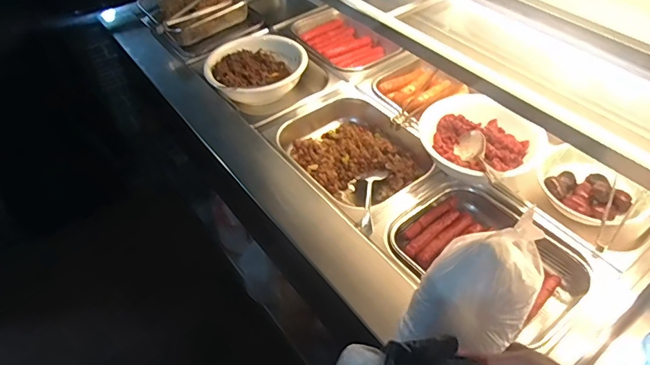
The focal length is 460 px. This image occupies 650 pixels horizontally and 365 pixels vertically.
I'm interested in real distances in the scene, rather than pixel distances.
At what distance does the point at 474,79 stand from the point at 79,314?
4.799 ft

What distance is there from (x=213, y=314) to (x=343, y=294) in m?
1.125

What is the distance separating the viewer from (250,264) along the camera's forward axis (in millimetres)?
1389

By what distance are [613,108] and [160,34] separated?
110.9 cm

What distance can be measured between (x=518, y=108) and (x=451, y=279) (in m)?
0.290

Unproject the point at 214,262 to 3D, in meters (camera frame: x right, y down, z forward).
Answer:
(-0.419, 0.302, 1.723)

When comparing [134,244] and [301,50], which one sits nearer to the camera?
[301,50]

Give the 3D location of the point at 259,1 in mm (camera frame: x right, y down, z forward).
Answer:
(-230, -636, 1606)

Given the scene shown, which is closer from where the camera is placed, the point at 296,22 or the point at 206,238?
the point at 296,22

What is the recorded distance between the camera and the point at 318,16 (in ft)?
4.498

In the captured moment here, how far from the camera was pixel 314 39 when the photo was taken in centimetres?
131.9

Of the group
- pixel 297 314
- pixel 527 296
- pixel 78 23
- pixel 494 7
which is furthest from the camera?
pixel 78 23

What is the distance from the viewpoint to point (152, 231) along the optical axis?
1.694 m

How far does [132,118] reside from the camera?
210.8 cm

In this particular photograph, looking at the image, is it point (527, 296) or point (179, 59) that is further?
point (179, 59)

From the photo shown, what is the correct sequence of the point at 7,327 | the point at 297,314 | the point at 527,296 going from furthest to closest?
the point at 7,327 > the point at 297,314 > the point at 527,296

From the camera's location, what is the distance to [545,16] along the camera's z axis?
76.2 cm

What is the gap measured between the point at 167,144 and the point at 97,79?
523 mm

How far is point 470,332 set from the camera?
44.4 cm

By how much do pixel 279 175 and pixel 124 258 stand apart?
3.345 feet

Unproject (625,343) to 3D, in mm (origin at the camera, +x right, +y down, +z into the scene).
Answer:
(664, 357, 1009)

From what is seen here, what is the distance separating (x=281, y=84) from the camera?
1.143 meters

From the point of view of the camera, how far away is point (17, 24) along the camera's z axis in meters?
1.675
